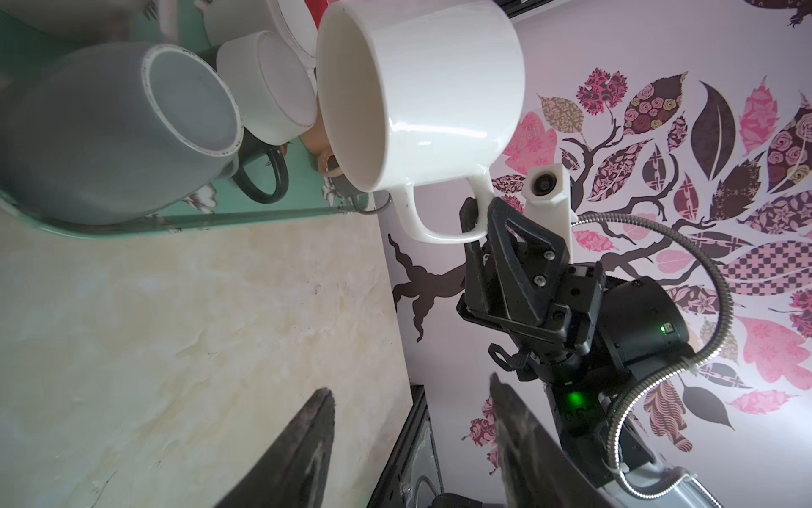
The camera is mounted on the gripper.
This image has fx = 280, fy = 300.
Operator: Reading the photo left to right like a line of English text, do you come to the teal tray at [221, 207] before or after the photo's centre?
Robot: Before
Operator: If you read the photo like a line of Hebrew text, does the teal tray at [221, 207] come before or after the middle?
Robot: After
